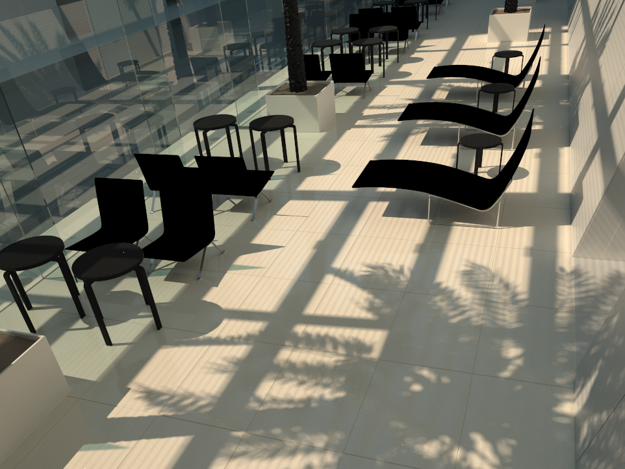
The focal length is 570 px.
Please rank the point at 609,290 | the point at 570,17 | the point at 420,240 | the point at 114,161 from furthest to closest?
the point at 570,17
the point at 114,161
the point at 420,240
the point at 609,290

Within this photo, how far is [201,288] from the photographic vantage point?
251 inches

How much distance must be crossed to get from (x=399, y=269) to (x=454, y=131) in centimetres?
467

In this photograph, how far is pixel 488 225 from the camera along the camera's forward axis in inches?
280

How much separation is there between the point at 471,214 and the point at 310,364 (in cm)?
344

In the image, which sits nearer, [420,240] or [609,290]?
[609,290]

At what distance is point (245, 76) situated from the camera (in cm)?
1108

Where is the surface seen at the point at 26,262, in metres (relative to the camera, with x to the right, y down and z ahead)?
(-2.82, 0.28, 5.61)

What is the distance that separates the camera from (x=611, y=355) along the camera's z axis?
392 cm

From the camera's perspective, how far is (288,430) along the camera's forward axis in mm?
4316

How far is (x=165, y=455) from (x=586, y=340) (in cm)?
378

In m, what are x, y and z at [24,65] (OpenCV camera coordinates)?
(-3.17, -1.83, 6.64)

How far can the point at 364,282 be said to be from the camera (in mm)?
6186

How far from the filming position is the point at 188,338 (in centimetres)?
555

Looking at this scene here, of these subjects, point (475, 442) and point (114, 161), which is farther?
point (114, 161)

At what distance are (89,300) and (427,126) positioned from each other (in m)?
7.18

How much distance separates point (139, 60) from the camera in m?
8.37

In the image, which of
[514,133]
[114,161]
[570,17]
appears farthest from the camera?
[570,17]

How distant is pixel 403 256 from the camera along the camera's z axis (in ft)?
21.7

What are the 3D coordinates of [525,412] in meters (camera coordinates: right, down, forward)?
(1.67, 1.38, 4.29)

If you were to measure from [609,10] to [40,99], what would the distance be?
8.72m

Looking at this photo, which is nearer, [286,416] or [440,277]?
[286,416]

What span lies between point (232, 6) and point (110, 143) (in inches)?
155
